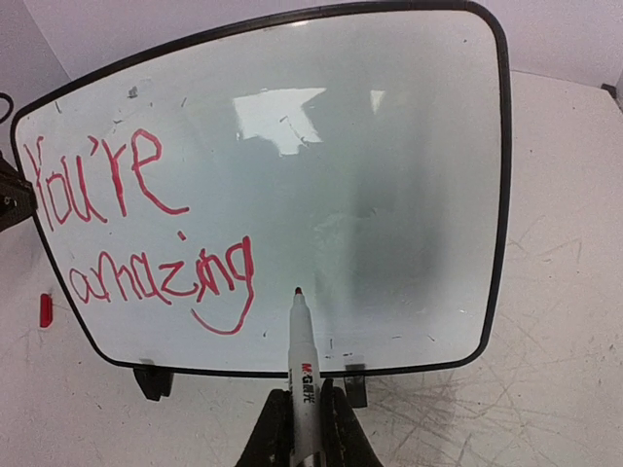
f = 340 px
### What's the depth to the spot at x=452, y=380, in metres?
around 0.215 m

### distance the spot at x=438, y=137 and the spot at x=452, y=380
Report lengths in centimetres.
around 17.4 cm

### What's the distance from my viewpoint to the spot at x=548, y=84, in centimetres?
around 37.4 cm

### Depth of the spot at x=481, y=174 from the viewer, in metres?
around 0.148 m

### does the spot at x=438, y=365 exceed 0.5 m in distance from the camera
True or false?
false

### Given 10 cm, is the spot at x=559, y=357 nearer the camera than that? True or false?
false

